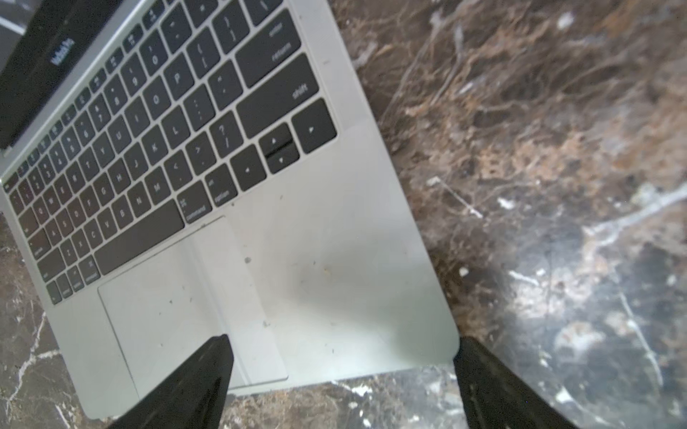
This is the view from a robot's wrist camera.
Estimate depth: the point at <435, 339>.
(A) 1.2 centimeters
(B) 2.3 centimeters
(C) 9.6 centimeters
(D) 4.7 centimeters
(C) 9.6 centimeters
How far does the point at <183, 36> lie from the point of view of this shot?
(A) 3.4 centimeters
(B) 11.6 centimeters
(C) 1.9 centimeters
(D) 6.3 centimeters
(B) 11.6 centimeters
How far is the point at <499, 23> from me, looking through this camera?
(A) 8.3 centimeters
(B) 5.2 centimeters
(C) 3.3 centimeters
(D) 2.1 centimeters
(A) 8.3 centimeters
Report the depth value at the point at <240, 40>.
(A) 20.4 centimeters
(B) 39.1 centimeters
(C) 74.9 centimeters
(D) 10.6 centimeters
(D) 10.6 centimeters
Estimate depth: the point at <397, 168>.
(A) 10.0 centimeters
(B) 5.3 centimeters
(A) 10.0 centimeters
